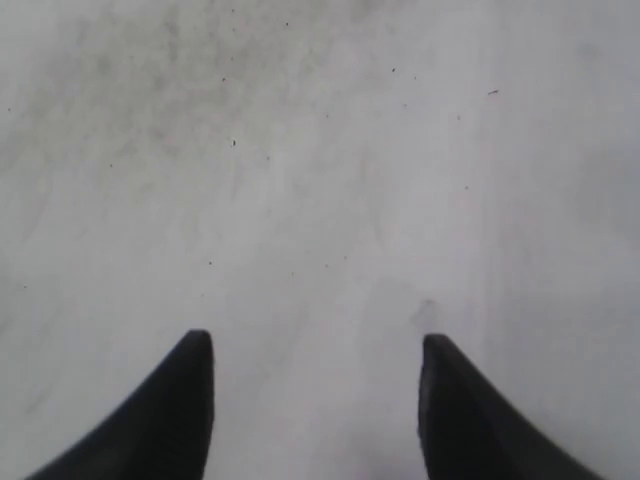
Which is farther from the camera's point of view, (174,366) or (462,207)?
(462,207)

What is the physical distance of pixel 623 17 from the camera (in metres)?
0.195

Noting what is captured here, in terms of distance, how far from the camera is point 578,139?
176 mm

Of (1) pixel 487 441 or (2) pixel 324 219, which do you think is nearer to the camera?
(1) pixel 487 441

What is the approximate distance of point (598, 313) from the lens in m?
0.148

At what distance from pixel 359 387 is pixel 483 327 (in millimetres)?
43

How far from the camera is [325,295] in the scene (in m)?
0.176

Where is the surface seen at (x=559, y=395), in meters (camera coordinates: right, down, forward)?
(0.065, 0.050, 0.141)

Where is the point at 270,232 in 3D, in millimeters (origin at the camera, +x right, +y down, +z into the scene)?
(-22, 6, 195)

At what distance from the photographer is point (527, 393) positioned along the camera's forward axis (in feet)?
0.472

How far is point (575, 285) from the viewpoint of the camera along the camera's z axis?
0.154 m

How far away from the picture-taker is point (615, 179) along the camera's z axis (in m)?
0.165

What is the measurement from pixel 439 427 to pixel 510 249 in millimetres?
78

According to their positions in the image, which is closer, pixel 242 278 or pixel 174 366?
pixel 174 366

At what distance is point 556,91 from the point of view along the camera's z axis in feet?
0.614

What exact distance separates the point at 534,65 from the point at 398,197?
0.248ft

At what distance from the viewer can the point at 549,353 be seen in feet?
0.482

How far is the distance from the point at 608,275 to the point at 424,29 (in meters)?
0.129

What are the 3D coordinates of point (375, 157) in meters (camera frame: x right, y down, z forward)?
(0.019, -0.024, 0.197)

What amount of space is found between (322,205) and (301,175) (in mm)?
18

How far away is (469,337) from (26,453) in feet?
0.535
